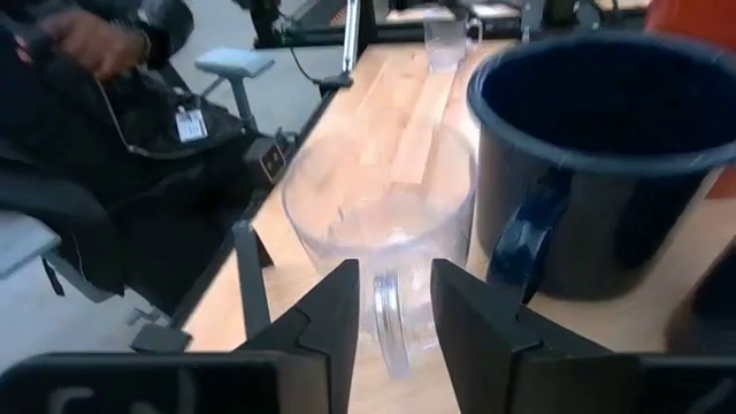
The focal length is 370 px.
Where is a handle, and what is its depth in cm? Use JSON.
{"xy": [522, 245], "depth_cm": 12.6}
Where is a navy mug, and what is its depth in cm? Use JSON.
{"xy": [604, 107], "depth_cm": 18.3}
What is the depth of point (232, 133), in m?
0.95
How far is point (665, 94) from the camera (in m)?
0.16
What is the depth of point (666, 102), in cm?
16.5
